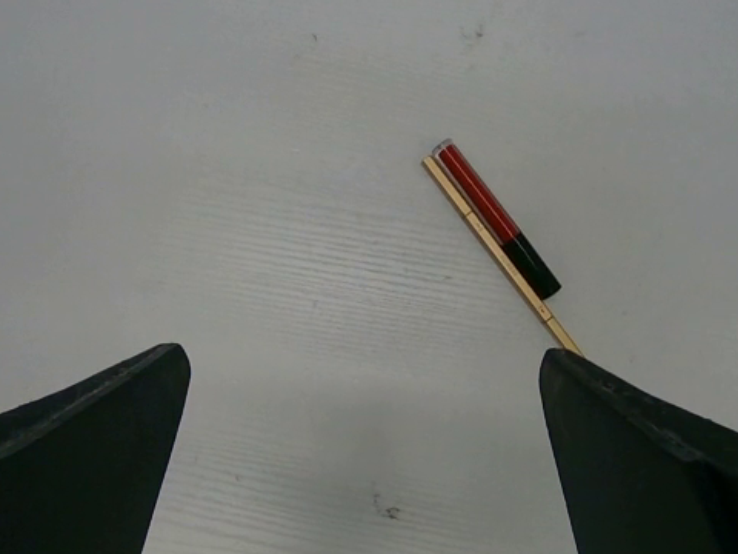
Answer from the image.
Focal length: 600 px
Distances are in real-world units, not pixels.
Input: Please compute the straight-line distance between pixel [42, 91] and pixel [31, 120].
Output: 1.8 cm.
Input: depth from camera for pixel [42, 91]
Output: 34.1 cm.
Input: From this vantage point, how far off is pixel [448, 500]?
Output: 31.7 cm.
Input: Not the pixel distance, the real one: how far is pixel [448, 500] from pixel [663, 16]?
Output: 30.7 cm.
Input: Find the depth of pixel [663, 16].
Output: 35.2 cm.
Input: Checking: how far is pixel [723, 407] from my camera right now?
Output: 32.5 cm.
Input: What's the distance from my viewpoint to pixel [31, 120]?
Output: 33.9 cm.
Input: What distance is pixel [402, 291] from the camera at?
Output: 33.0 cm.
